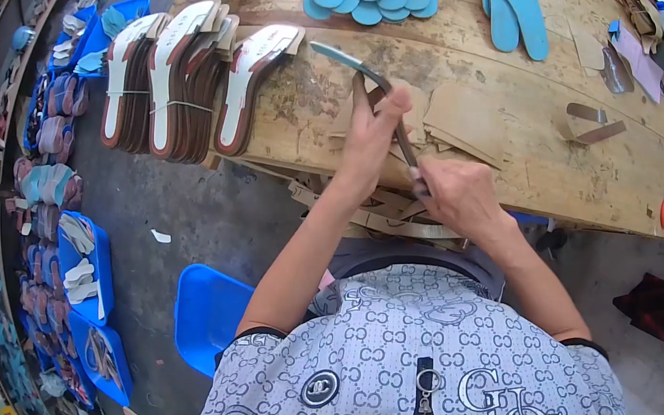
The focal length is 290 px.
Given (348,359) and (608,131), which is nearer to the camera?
(348,359)

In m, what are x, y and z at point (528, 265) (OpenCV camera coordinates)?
(0.225, 0.073, 0.280)

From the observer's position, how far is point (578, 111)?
371 millimetres

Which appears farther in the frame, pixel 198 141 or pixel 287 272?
pixel 198 141

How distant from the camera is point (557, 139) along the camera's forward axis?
14.58 inches

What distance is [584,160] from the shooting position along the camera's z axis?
36.4 centimetres

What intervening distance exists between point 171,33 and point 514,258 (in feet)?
1.77

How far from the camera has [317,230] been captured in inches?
12.16

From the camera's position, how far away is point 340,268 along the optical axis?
0.48 metres

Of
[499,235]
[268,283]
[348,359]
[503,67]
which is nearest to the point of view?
[348,359]

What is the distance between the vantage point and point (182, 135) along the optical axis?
36.9 cm

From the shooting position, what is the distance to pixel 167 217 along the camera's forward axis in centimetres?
133.2

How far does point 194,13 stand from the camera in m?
0.32

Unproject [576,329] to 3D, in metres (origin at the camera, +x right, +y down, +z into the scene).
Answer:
(0.312, 0.172, 0.258)

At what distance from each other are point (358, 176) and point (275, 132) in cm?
20.1

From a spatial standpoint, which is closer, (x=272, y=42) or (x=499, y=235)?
(x=499, y=235)

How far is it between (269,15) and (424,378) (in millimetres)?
571

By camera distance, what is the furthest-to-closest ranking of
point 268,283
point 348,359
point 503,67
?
point 503,67
point 268,283
point 348,359

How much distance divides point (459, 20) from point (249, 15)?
1.257ft

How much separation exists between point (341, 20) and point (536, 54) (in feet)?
1.16

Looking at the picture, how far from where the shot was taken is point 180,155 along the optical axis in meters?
0.38

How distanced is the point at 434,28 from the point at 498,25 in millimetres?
113

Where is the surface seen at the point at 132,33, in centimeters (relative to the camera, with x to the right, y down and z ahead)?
(-33.3, -26.2, 32.2)
